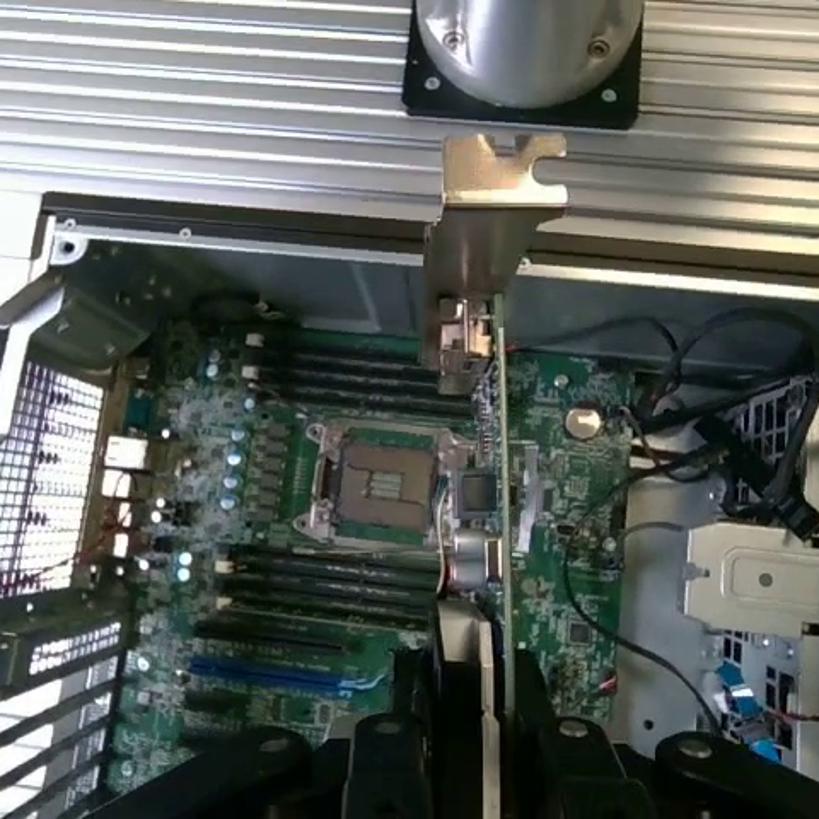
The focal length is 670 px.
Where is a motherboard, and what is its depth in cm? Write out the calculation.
Position in the image: (301, 493)
Edge pixels: (120, 557), (560, 557)
Size in the image = 560 − 120 = 440 px
True size ≈ 26.1 cm
Distance from the camera = focal length × true size ÷ size in the image = 670 × 26.1 ÷ 440 = 39.7 cm
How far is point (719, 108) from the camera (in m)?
0.45
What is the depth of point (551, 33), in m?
0.40
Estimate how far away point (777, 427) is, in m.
0.35
